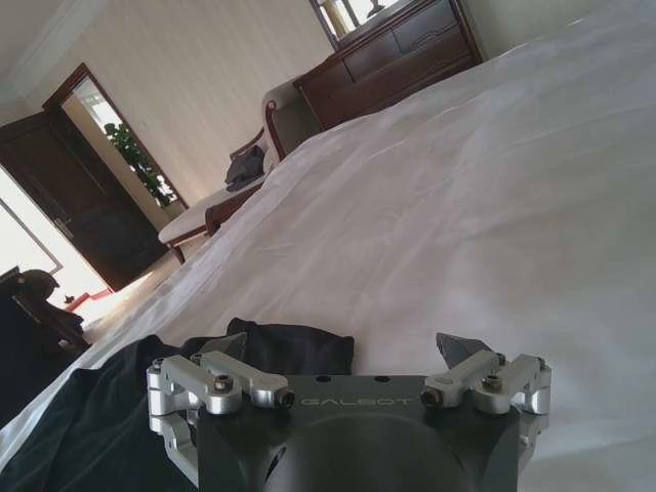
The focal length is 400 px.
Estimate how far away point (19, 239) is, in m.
4.774
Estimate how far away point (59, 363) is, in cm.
301.8
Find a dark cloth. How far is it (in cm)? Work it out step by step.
Position in the image: (247, 168)
Endpoints: (225, 180), (264, 157)
Apparent span = sqrt((264 - 225)^2 + (180 - 157)^2) = 45 px
Actual span ≈ 40.0 cm
Depth = focal length * actual span / apparent span = 400 * 40.0 / 45 = 355.6 cm
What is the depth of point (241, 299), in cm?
50.1
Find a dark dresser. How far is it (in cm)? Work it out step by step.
Position in the image: (417, 45)
Endpoints: (303, 96), (465, 19)
Apparent span = sqrt((465 - 303)^2 + (96 - 19)^2) = 179 px
Actual span ≈ 113.5 cm
Depth = focal length * actual span / apparent span = 400 * 113.5 / 179 = 253.6 cm
